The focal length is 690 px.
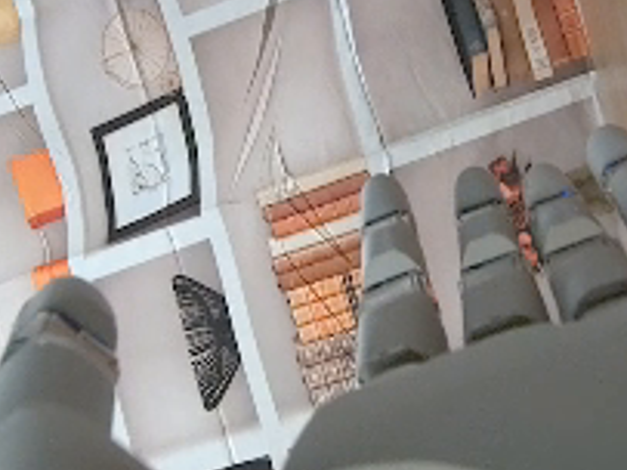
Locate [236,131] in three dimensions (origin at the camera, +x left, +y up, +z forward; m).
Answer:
(0.067, 0.089, 0.635)

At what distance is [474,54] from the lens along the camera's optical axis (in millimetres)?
576

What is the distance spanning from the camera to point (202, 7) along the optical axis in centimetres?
63.9

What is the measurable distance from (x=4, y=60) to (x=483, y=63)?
1.498 ft

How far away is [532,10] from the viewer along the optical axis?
22.18 inches

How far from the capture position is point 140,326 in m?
0.666

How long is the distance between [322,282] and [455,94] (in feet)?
0.631

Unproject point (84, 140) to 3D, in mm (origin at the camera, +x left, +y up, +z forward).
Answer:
(212, 85, 676)

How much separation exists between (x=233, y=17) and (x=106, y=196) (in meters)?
0.196

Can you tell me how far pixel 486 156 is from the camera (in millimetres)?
578

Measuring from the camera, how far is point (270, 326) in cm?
63.3

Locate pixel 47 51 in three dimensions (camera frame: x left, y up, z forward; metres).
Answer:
(0.248, 0.163, 0.672)

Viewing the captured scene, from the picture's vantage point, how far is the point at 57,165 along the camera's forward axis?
68.3cm

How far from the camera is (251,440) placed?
64.0 centimetres

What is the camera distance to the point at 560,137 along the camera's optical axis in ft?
1.845
